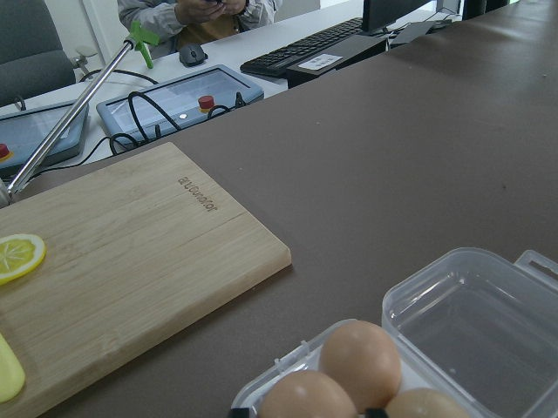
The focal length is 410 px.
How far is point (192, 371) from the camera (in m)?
0.263
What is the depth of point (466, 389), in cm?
23.3
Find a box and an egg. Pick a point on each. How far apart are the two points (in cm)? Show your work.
Box: pixel (472, 321), depth ≈ 26.8 cm
Egg: pixel (307, 394), depth ≈ 16.9 cm
Difference in the image plane ≈ 11.6 cm
Depth difference = 26.8 − 16.9 = 9.9 cm
Total distance = √(difference in the image plane² + depth difference²) = √(11.6² + 9.9²) = 15.3 cm
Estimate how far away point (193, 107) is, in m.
0.779
